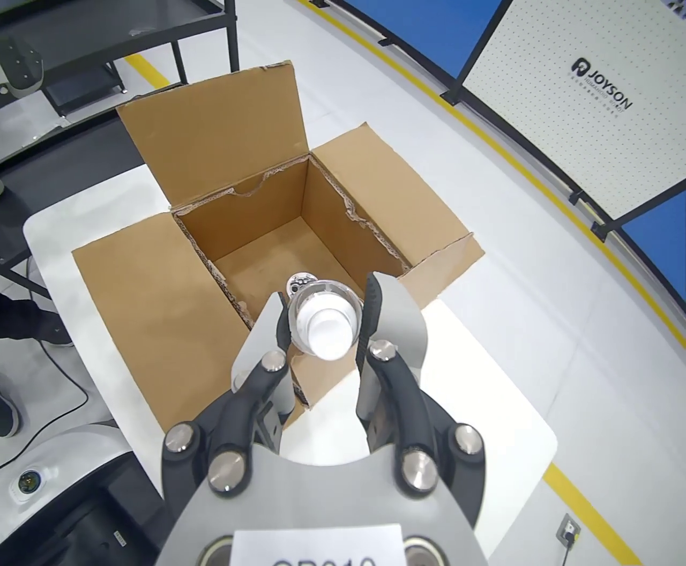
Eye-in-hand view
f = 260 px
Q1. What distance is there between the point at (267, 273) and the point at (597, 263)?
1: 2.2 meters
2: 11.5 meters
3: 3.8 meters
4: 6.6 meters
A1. 1

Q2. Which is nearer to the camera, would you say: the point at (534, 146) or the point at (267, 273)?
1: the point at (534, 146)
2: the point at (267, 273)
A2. 2

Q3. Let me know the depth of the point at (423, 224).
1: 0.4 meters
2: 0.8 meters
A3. 1

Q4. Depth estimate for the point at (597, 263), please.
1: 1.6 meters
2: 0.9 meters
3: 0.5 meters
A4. 1

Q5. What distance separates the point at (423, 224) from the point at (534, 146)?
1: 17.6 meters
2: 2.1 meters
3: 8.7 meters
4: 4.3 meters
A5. 2

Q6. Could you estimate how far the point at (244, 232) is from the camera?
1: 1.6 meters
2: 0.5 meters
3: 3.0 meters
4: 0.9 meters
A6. 2

